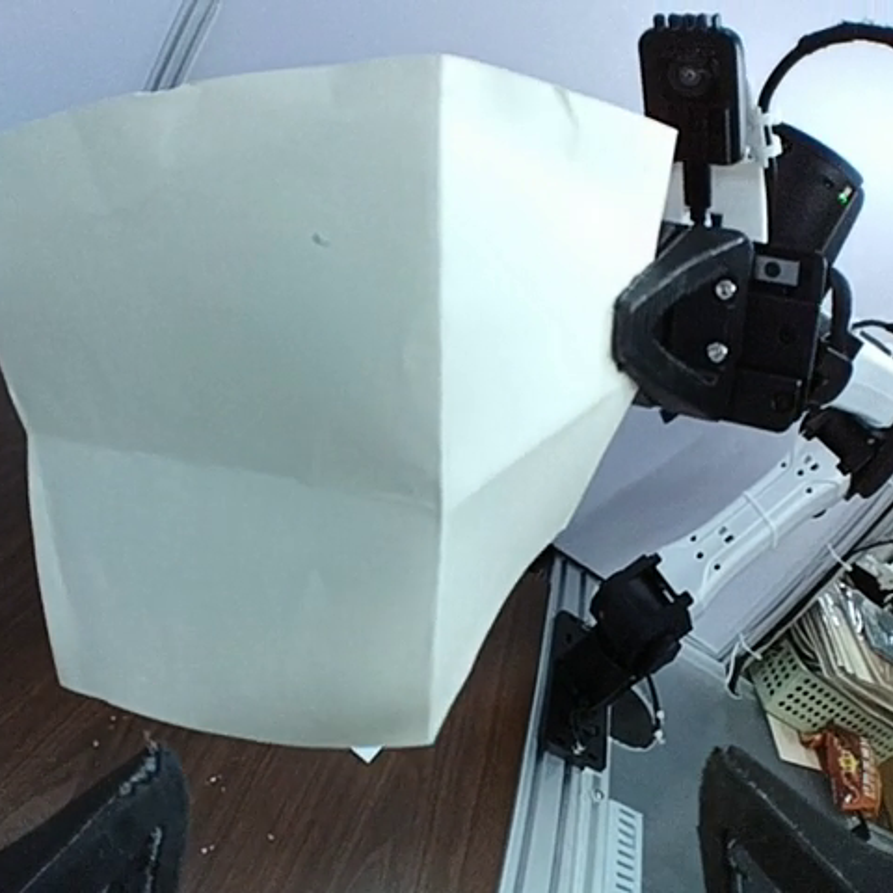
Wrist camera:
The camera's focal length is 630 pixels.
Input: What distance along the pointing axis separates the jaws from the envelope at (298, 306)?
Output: Close to 3.3cm.
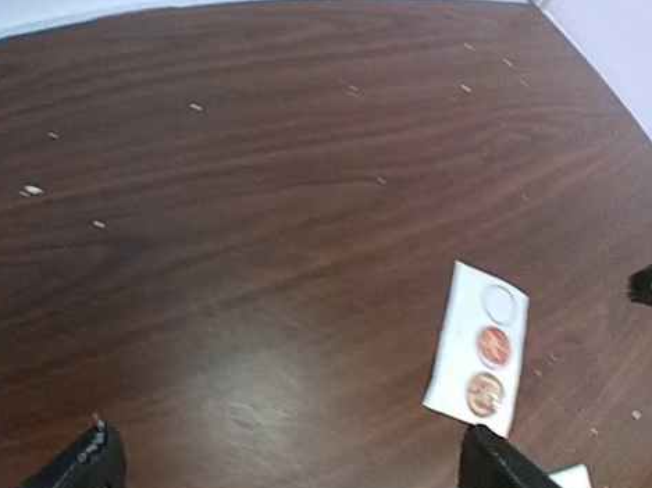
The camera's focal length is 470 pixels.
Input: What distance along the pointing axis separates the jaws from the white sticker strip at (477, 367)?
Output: Close to 15.9cm.
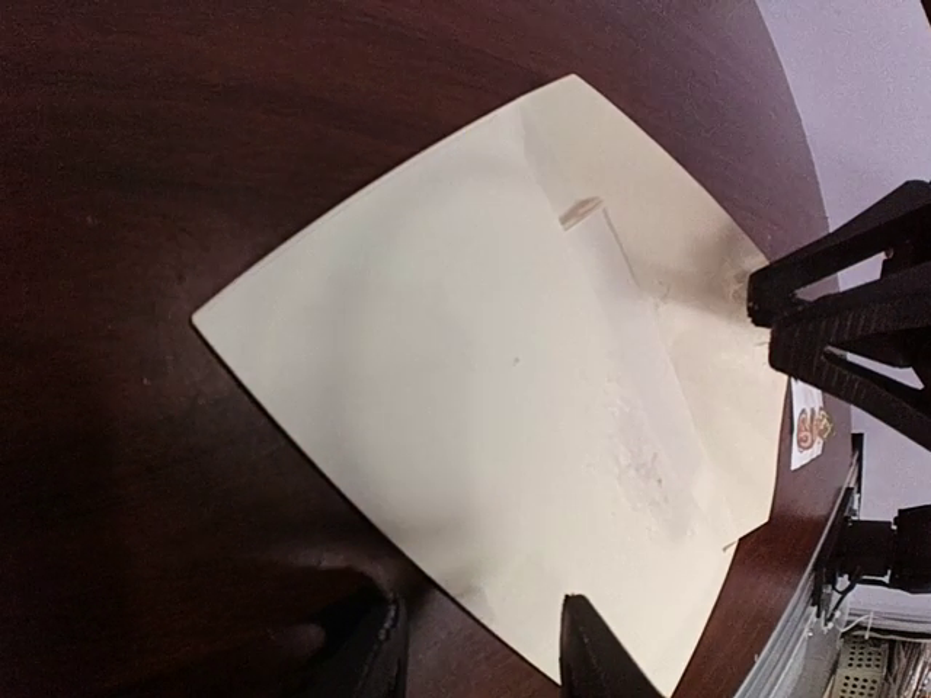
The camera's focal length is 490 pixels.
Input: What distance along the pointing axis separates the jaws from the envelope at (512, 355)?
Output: Close to 4.8cm.
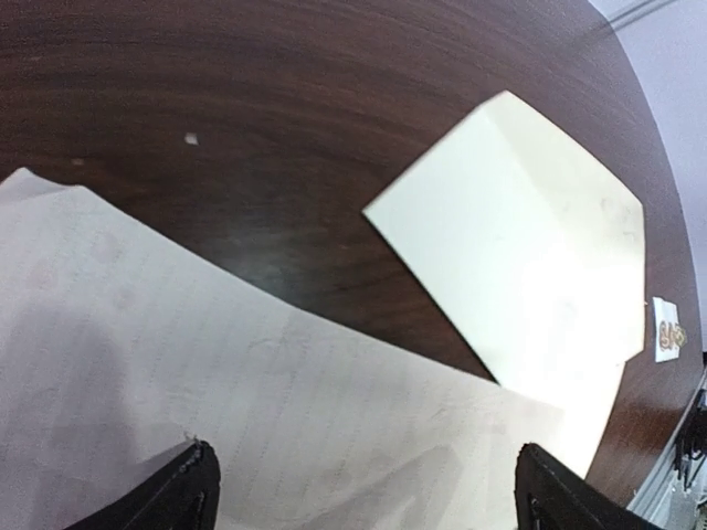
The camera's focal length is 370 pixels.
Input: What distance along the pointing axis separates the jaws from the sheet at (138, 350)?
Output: Close to 1.1cm.
